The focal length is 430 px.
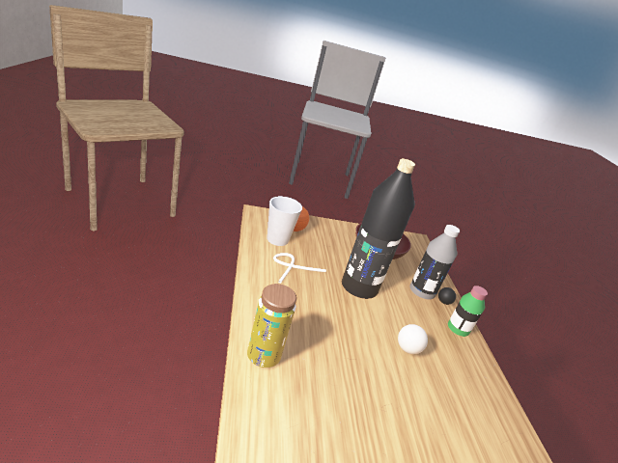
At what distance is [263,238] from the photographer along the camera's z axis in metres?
1.049

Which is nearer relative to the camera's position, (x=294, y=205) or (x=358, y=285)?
(x=358, y=285)

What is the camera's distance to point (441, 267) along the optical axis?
0.948 meters

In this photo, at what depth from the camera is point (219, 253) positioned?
2029 mm

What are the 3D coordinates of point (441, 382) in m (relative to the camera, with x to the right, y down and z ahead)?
(0.245, 0.279, 0.790)

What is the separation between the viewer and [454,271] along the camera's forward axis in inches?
94.11

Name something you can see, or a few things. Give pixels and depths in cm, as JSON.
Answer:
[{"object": "jar", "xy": [271, 325], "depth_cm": 66.6}, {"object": "bottle", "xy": [435, 264], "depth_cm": 94.8}, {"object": "ball", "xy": [412, 339], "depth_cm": 80.2}]

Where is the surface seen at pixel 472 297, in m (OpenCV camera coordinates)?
(0.336, 0.136, 0.880)

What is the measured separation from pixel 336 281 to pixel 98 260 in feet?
4.090

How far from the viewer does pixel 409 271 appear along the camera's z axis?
1.080m

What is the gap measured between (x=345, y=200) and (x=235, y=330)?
2.114m

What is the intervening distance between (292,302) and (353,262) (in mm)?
288

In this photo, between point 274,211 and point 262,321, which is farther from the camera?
point 274,211

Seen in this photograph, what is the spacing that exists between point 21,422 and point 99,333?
1.174 ft

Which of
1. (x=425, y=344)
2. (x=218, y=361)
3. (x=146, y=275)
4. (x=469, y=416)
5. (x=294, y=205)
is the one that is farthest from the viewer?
(x=146, y=275)

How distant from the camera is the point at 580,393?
1.806m

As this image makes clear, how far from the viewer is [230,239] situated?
7.027 ft

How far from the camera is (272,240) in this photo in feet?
3.388
